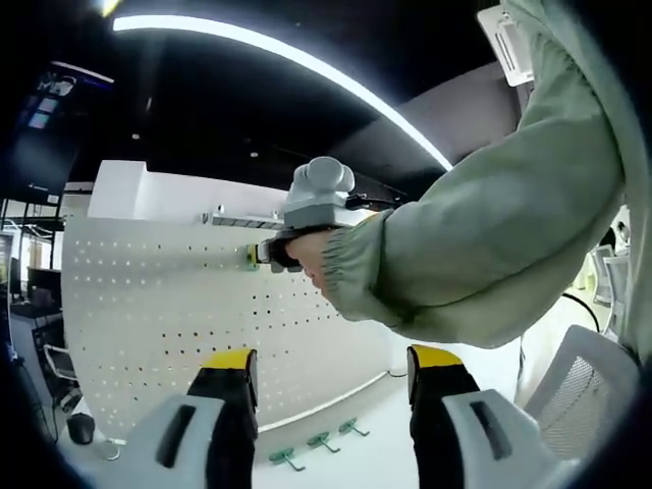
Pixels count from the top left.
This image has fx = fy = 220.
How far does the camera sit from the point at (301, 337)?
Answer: About 37.1 cm.
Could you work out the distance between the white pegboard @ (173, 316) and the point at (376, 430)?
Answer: About 37.2 cm.
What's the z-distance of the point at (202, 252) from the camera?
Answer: About 28.4 cm.
